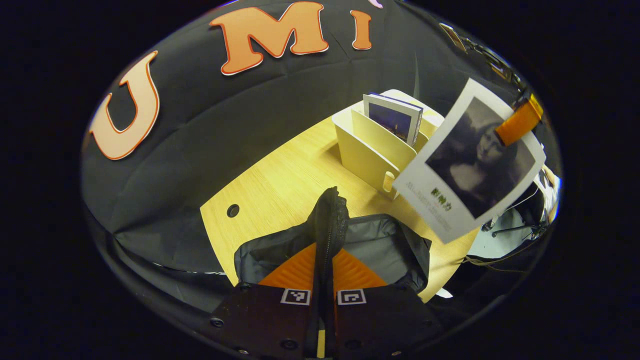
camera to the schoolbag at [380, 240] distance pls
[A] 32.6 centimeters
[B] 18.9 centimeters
A

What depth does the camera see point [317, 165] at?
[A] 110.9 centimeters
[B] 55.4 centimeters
B

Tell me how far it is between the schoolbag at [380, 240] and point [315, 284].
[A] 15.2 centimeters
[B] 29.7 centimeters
B

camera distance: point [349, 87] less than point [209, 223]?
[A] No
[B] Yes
A

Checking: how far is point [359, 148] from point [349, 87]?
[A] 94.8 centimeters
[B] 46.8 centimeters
B

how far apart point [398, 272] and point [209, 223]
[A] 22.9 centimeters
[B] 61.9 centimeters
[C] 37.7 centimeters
B

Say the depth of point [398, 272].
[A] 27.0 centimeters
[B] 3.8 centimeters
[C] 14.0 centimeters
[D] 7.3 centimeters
A

